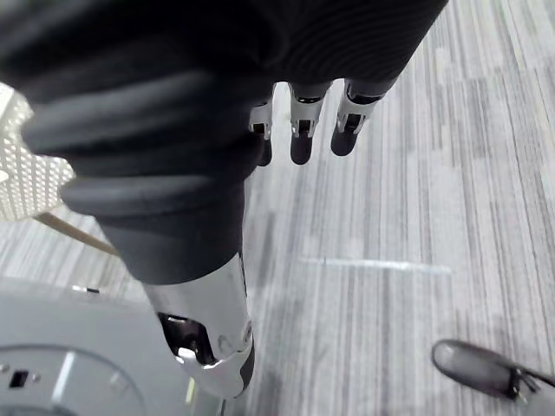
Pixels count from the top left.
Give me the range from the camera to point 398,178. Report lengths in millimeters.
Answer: 649
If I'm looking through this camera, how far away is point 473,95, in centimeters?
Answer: 66
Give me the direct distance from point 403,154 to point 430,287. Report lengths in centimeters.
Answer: 33
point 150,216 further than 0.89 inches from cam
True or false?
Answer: True.
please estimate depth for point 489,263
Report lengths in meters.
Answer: 0.51
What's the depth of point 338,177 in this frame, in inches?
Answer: 28
